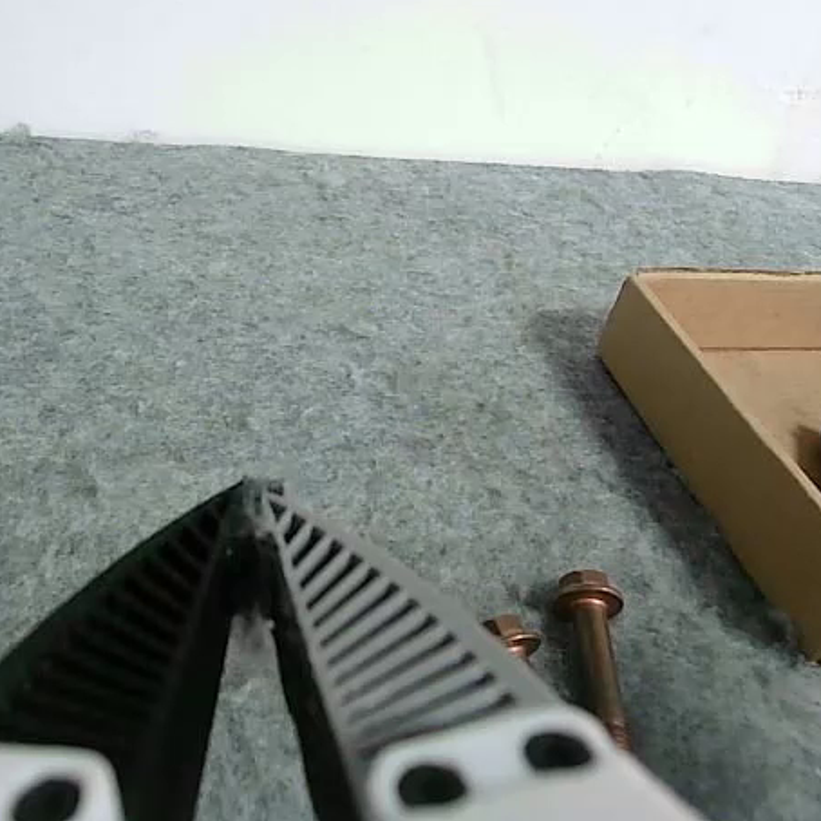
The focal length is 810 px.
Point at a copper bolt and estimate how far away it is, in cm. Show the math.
Position in the image: (518, 633)
Edges: (496, 615), (533, 652)
Apparent span = √((533 - 496)² + (652 - 615)²) = 52 px
True span ≈ 1.5 cm
Depth = focal length × true span / apparent span = 810 × 1.5 / 52 = 23.4 cm
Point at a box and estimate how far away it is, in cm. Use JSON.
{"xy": [735, 362], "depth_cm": 36.7}
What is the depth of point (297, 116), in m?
0.450
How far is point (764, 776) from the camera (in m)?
0.220
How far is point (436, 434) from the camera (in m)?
0.302
